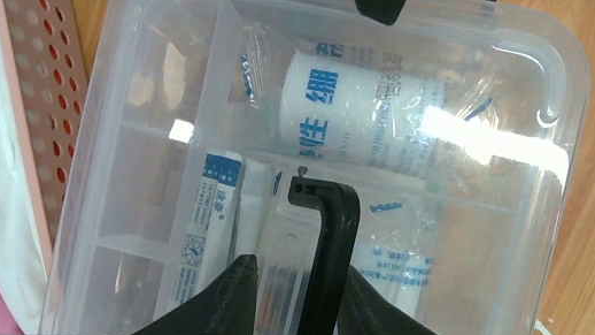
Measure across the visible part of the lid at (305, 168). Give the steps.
True size ≈ 16.6 cm
Endpoints: (83, 118), (556, 226)
Size in the image = sqrt((556 - 83)^2 + (226 - 118)^2) = 485 px
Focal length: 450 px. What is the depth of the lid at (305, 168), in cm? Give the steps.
Distance from the camera = focal length * true size / size in the image = 450 * 16.6 / 485 = 15.4 cm
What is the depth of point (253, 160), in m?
0.156
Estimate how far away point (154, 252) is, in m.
0.166
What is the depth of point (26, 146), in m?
0.219
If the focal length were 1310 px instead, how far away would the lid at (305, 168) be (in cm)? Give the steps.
Distance from the camera = focal length * true size / size in the image = 1310 * 16.6 / 485 = 44.8 cm
